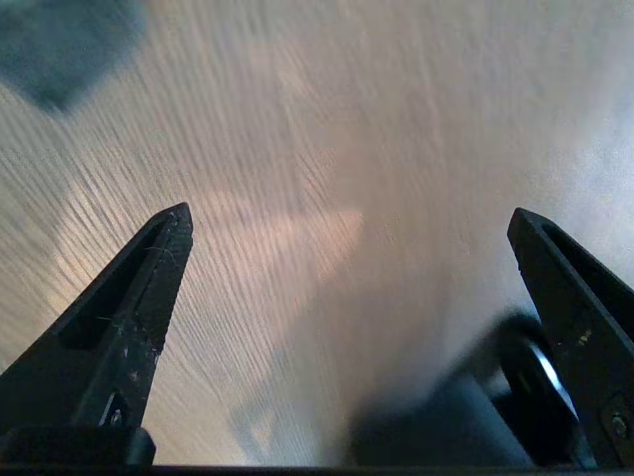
| farther object (the point at (x=413, y=372) | the floor at (x=288, y=164)) | the point at (x=413, y=372) |
| additional distance the point at (x=457, y=237) beyond the point at (x=417, y=141) | 8.3 cm |
| camera-to-point at (x=409, y=33) distance | 24.6 cm |
| spatial distance the point at (x=417, y=141) to the point at (x=445, y=193) | 6.1 cm |
| the point at (x=405, y=222) depth (from camera) | 35.1 cm |
